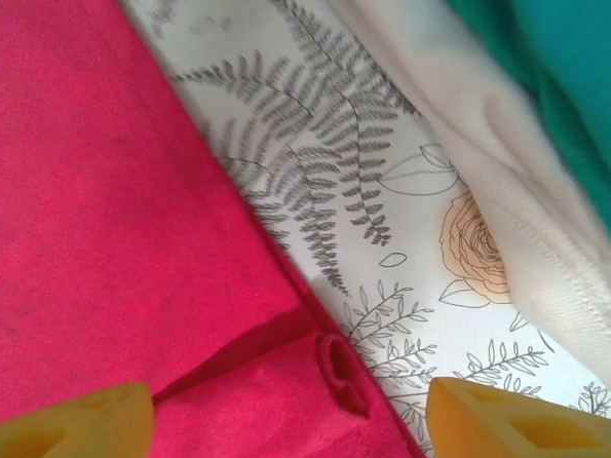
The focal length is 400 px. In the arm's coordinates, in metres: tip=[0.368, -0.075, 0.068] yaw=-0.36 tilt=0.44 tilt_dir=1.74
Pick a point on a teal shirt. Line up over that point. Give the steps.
Teal shirt: pixel (552, 43)
Where the gripper would land: (319, 341)
Offset right in the image: about 0.052 m
Offset up in the image: about 0.073 m
Image right, in the arm's axes = (cos(yaw), sin(yaw)) = (cos(-0.36), sin(-0.36)) = (0.936, -0.352)
Image up, in the arm's axes = (-sin(yaw), cos(yaw)) = (0.352, 0.936)
Move = offset right * image right + offset up * image up = 0.052 * (0.936, -0.352) + 0.073 * (0.352, 0.936) = (0.074, 0.050) m
Target = tip + move = (0.368, -0.075) + (0.074, 0.050) = (0.442, -0.025) m
Length of the move = sqrt(0.074^2 + 0.050^2) = 0.089 m
Already lined up (within 0.02 m)? 0.089 >= 0.02, so no
